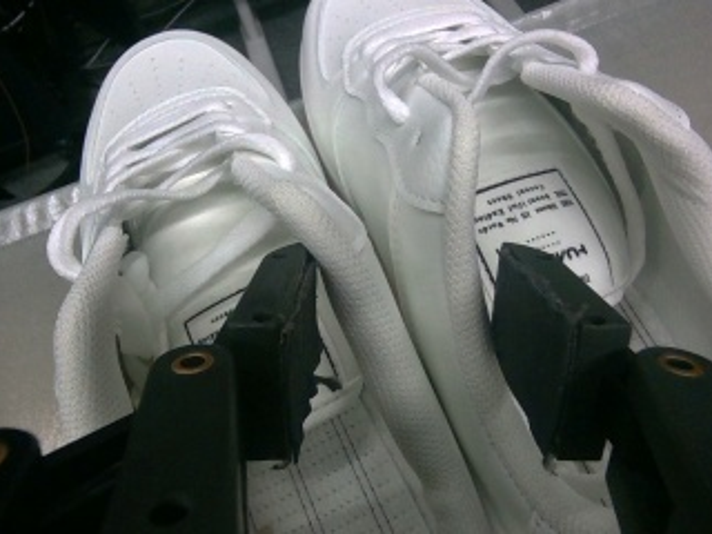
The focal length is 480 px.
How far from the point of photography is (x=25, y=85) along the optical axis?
3.986ft

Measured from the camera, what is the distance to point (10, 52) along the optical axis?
45.53 inches

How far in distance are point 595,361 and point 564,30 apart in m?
0.241

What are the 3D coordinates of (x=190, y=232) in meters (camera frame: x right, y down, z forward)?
(-0.053, -0.011, 0.154)

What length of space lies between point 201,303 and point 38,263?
0.463ft

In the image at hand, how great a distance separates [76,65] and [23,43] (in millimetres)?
183

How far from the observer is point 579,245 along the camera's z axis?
0.137 m

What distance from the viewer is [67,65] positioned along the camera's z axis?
1.520 metres

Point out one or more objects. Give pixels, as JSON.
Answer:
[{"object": "label", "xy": [548, 223]}]

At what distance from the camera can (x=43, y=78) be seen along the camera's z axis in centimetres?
131.0

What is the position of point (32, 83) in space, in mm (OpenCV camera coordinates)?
(-817, -464, 1222)

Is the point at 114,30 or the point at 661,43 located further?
the point at 114,30

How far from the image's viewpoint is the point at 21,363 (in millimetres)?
214

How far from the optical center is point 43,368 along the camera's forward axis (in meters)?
0.212

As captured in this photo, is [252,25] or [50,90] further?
[252,25]

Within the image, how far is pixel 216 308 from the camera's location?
0.147 metres

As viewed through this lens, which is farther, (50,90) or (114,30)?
(114,30)

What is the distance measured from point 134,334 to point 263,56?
1.441 meters
